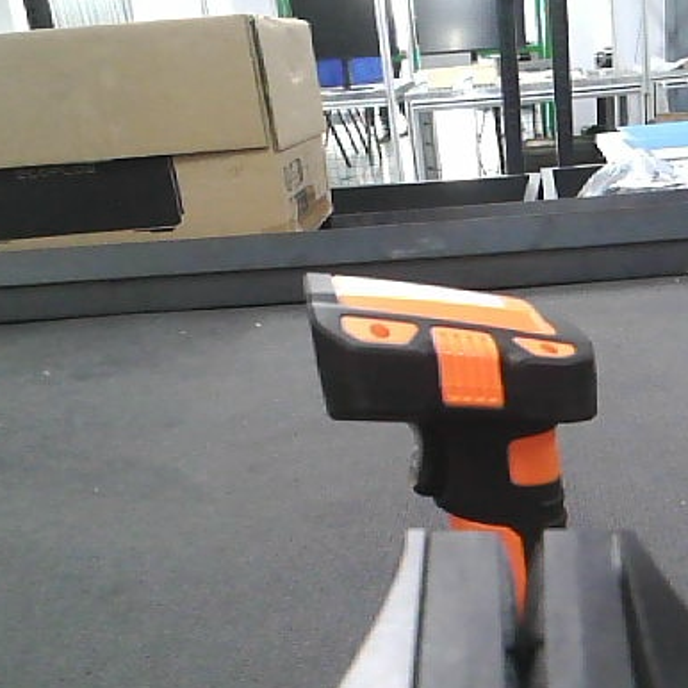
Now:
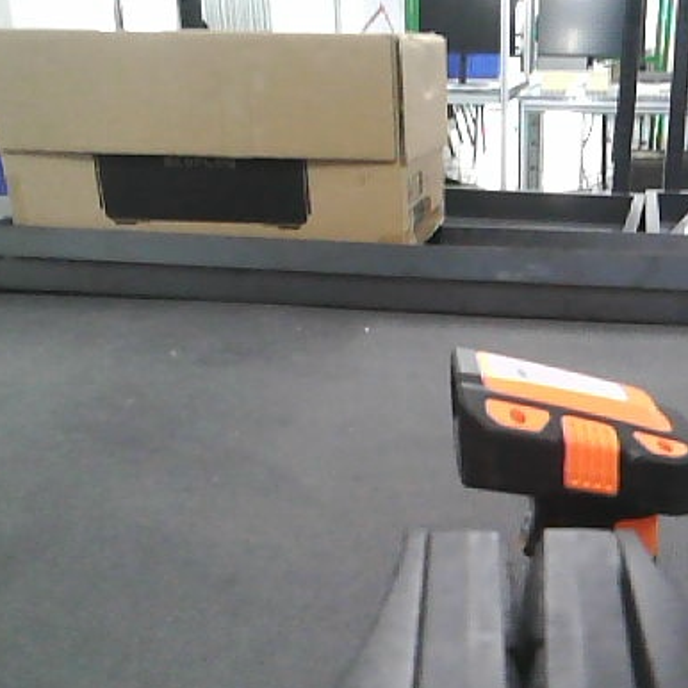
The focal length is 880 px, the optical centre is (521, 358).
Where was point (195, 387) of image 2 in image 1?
[71, 403]
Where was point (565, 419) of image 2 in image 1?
[435, 330]
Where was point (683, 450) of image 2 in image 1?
[570, 350]
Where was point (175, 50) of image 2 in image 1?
[13, 53]
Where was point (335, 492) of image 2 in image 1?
[231, 486]
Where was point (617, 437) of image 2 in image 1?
[495, 343]
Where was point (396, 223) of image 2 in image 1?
[278, 214]
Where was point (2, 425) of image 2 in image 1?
out of view
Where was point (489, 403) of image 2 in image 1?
[346, 320]
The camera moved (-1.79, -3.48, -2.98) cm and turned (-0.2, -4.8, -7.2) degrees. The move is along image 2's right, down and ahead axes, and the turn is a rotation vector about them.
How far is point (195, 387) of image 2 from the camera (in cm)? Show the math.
Same point in image 1: (71, 403)
Lens distortion: small
With the camera's turn undone = (71, 403) rotated by (0.2, 4.8, 7.2) degrees = (158, 348)
Parallax in y = 348 - 387 = -39 px
Pixels from centre = 348 - 358 = -10 px
Depth = (focal length × move down - pixels from centre × move ahead) / parallax = (880 × (-3.48) - (-10) × (-2.98)) / (-39) = (-3062.4 - 29.8) / (-39) = -3092.2 / (-39) = 79.3 cm
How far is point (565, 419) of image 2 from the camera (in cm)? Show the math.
Same point in image 1: (435, 330)
Lens distortion: small
With the camera's turn undone = (435, 330) rotated by (0.2, 4.8, 7.2) degrees = (513, 321)
Parallax in y = 321 - 419 = -98 px
Pixels from centre = 321 - 358 = -37 px
Depth = (focal length × move down - pixels from centre × move ahead) / parallax = (880 × (-3.48) - (-37) × (-2.98)) / (-98) = (-3062.4 - 110.26) / (-98) = -3172.66 / (-98) = 32.4 cm
